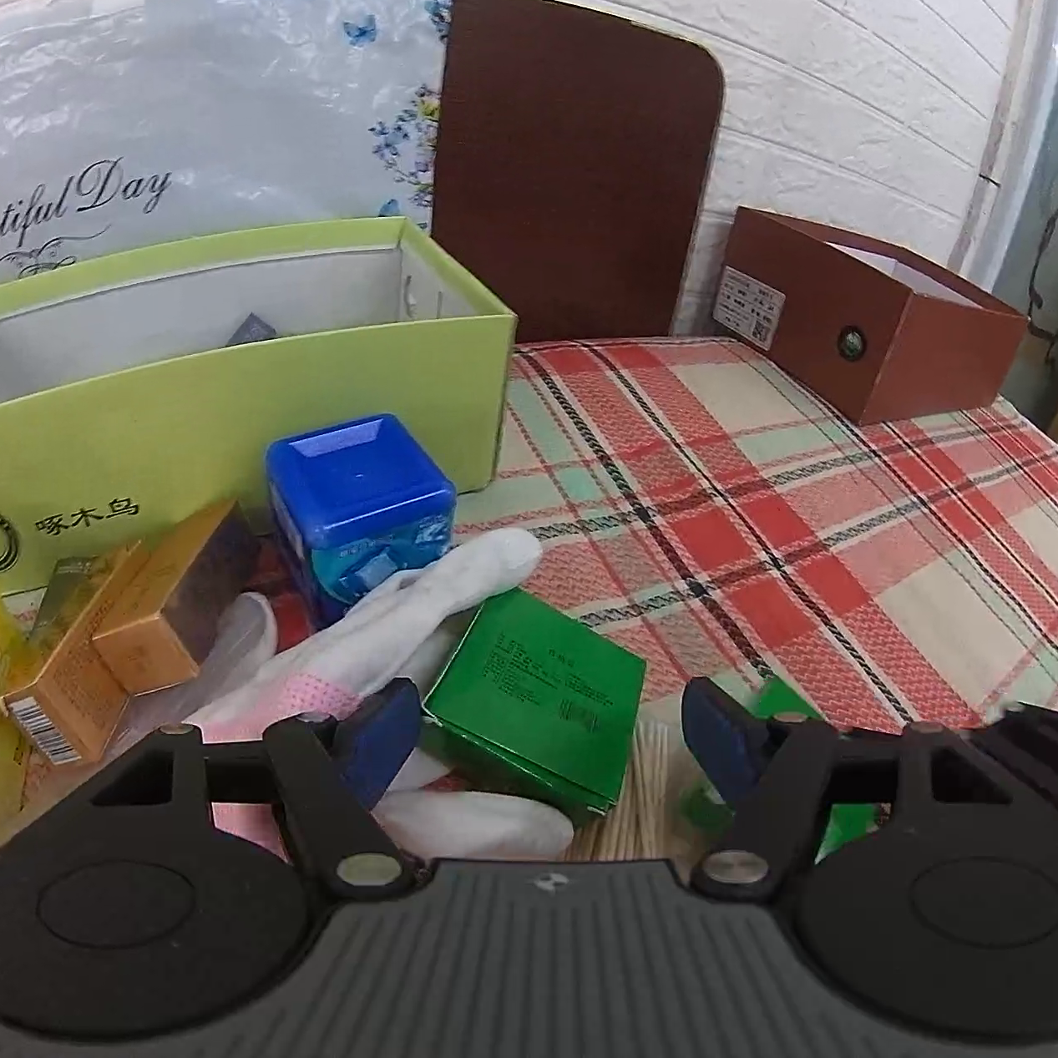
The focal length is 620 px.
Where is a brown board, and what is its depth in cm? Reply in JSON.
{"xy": [579, 121], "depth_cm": 32.8}
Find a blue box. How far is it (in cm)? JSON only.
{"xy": [361, 502], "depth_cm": 18.9}
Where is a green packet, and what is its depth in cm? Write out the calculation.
Location: (533, 705)
Edges: (453, 657), (626, 762)
Span in the image = √((626 − 453)² + (762 − 657)²) = 202 px
True span ≈ 5.8 cm
Distance from the camera = focal length × true span ÷ span in the image = 620 × 5.8 ÷ 202 = 17.8 cm
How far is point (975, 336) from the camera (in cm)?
40.1
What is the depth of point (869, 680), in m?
0.240
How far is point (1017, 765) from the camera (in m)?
0.144
